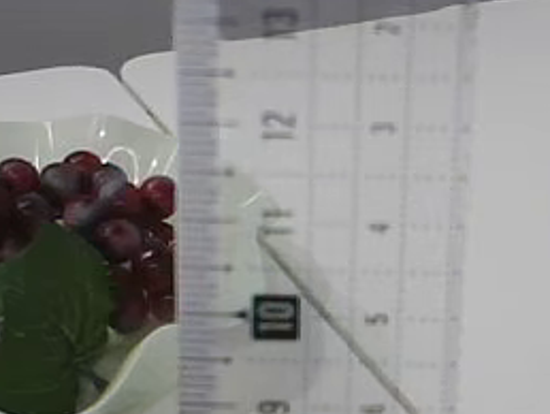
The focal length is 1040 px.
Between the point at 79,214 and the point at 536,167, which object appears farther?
the point at 536,167

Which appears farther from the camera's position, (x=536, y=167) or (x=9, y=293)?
(x=536, y=167)

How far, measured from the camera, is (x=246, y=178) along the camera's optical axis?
0.105m

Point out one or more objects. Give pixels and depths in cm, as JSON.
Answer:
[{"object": "ruler", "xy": [325, 316], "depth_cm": 10.7}]

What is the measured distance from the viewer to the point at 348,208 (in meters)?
0.105

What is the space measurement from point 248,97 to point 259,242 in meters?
0.015

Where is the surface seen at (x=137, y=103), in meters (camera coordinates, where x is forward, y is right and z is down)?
(0.660, -0.085, -0.064)

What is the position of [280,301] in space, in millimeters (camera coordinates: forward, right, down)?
(107, 1, 10)

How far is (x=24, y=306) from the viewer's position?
1.180ft

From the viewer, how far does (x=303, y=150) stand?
0.343 feet

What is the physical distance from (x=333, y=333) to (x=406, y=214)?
1.4 centimetres

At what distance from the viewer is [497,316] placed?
45.3 centimetres

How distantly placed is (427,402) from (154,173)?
0.380 metres

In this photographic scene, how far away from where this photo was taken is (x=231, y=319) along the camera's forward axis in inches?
4.22

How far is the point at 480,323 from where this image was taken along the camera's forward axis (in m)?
0.448

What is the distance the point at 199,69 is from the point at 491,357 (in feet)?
1.133

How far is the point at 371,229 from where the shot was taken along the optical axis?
10.5cm
